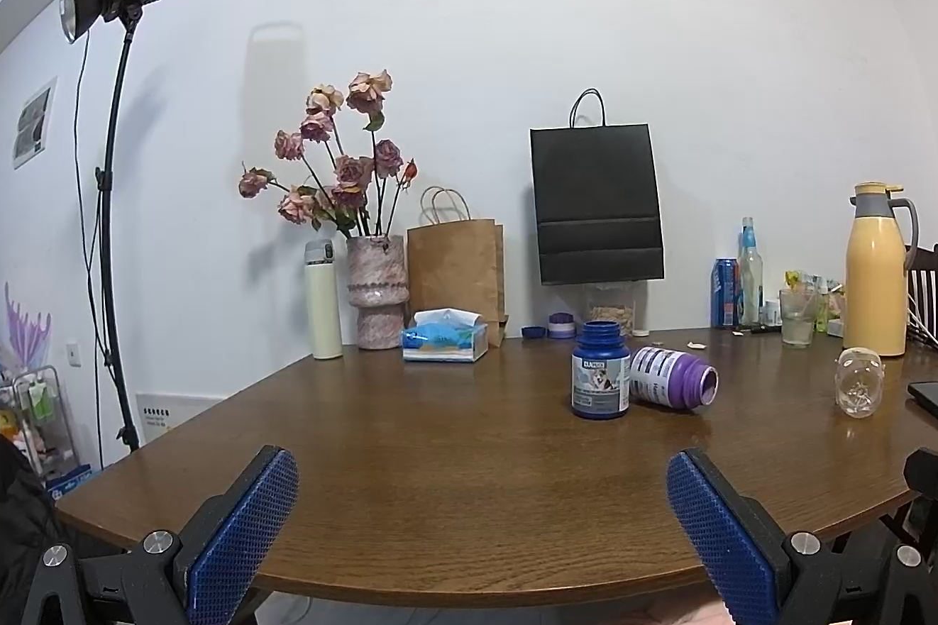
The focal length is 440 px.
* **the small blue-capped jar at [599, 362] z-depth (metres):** 0.433
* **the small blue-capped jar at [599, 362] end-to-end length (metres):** 0.102
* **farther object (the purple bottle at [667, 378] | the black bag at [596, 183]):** black bag
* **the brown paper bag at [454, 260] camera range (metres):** 0.903
